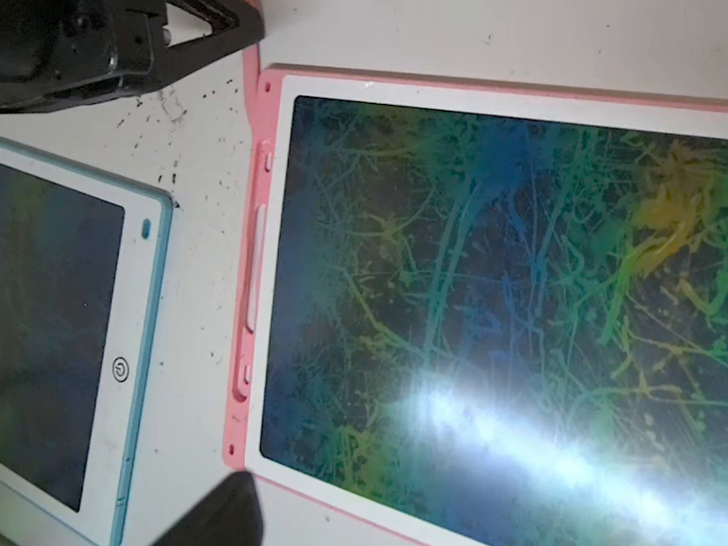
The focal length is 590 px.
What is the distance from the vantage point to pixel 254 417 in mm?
326

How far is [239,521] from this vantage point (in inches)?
4.16

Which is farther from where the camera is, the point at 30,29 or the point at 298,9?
the point at 298,9

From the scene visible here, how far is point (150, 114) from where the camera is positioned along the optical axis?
0.354 m

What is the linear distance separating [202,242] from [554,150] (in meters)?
0.197

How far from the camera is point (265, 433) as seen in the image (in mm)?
322

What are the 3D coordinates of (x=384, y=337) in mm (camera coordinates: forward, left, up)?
(278, -12, -26)

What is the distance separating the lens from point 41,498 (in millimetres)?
427

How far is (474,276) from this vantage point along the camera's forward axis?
0.821 feet

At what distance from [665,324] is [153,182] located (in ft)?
0.906

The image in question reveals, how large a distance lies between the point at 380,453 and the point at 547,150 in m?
0.147

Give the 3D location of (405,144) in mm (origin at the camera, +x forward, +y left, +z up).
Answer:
(263, -20, 54)

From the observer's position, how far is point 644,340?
0.213 m

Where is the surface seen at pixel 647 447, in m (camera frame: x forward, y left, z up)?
(0.217, -0.108, -0.062)

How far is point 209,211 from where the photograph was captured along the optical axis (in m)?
0.338

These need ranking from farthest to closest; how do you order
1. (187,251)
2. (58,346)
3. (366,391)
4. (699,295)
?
(58,346) > (187,251) > (366,391) > (699,295)

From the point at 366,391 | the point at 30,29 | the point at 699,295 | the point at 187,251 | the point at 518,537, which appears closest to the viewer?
the point at 699,295

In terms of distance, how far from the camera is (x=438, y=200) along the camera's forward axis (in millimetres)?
257

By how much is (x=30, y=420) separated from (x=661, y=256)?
1.248 feet

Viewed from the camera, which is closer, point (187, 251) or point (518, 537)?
point (518, 537)

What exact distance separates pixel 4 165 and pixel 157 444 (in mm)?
194

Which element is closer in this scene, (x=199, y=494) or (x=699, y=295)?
(x=699, y=295)
